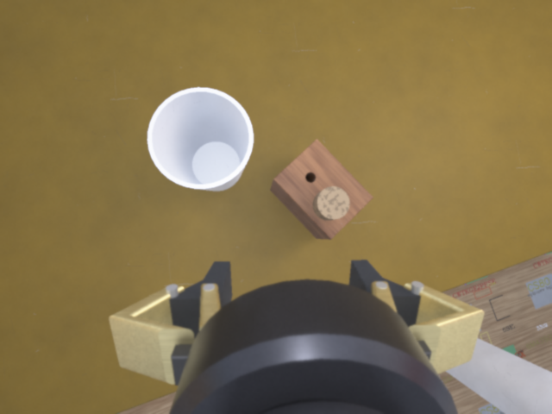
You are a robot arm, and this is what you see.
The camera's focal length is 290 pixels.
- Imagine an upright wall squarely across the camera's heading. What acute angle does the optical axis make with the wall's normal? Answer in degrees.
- about 83 degrees
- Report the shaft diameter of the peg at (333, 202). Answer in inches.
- about 1.1in
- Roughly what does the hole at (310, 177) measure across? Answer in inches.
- about 0.4in
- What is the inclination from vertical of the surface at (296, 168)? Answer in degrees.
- about 90 degrees
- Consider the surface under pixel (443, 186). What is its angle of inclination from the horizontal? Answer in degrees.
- about 0 degrees
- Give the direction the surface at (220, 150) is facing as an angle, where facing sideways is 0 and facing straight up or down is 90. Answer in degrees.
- about 90 degrees
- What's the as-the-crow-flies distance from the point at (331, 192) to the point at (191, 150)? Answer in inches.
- about 6.1in
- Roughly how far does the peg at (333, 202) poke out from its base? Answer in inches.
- about 0.8in
